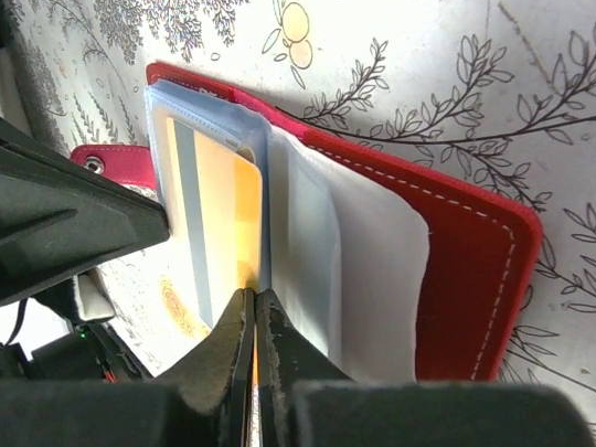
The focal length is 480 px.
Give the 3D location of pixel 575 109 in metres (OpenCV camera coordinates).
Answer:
(0.046, -0.019, 0.084)

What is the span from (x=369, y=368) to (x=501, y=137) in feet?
0.21

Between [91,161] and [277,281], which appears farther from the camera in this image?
[91,161]

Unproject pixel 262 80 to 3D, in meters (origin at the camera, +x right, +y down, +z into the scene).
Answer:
(-0.011, -0.042, 0.142)

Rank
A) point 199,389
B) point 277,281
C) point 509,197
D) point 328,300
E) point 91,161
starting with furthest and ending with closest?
point 91,161, point 277,281, point 328,300, point 509,197, point 199,389

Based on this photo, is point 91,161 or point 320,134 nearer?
point 320,134

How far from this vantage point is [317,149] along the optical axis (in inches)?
4.96

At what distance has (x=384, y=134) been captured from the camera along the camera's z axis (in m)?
0.12

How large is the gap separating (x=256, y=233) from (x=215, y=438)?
0.292ft

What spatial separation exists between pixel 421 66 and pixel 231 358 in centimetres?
7.0

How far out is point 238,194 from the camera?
5.33 inches

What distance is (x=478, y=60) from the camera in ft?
0.30

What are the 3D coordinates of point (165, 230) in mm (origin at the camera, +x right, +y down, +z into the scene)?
(-53, 3, 186)

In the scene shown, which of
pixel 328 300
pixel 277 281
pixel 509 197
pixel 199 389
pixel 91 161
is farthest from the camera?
pixel 91 161

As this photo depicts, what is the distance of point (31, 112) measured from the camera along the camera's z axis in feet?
1.23

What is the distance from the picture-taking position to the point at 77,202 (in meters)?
0.17

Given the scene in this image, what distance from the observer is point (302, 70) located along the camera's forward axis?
128mm

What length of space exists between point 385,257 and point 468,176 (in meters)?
0.03

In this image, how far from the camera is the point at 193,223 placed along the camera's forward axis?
17.0 centimetres

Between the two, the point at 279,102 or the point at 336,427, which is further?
the point at 279,102

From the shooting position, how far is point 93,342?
46.0cm

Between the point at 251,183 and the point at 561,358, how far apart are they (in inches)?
3.22

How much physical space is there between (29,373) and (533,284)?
0.47 m
